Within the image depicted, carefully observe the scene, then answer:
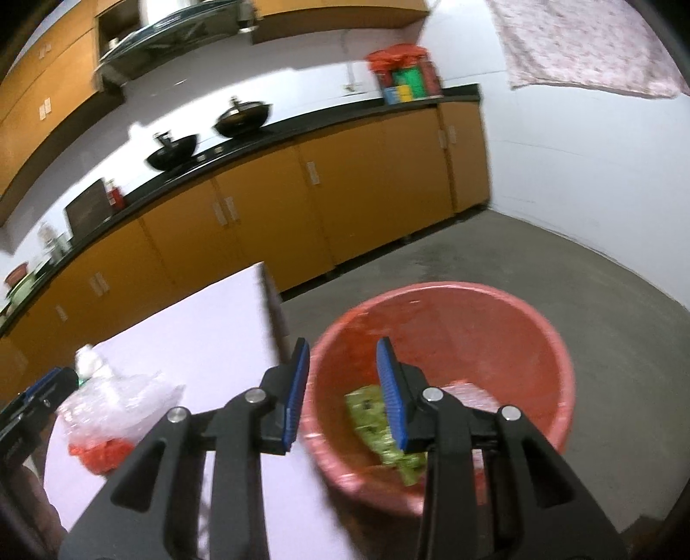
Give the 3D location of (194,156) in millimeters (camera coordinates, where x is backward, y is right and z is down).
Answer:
(-1156, -812, -682)

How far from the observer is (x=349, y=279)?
1340mm

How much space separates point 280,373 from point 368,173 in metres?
1.230

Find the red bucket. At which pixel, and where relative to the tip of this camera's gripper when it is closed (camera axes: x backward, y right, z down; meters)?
[556,345], offset (-0.068, 0.215, 0.028)

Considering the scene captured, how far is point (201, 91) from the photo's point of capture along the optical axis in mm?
1122

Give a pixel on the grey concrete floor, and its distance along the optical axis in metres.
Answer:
(518,267), 1.032 metres

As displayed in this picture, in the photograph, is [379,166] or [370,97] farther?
[370,97]

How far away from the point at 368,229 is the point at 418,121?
64.2cm

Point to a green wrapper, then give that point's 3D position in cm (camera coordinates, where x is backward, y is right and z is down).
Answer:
[380, 431], at (-29.3, 4.6, 18.8)

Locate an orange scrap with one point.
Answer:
(105, 454)

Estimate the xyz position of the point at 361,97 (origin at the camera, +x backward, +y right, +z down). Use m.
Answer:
(-1.490, 0.121, -1.266)

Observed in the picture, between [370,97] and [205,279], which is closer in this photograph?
[205,279]

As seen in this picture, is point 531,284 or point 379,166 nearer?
point 531,284

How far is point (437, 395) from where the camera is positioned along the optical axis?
2.75 inches

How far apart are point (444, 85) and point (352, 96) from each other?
655mm

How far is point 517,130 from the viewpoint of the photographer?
1065 millimetres

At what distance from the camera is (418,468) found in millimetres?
247

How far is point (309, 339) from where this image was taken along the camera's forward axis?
41.92 inches

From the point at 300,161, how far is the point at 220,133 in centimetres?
50.4

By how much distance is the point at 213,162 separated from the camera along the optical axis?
91.0 cm

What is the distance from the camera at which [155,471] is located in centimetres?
4.5
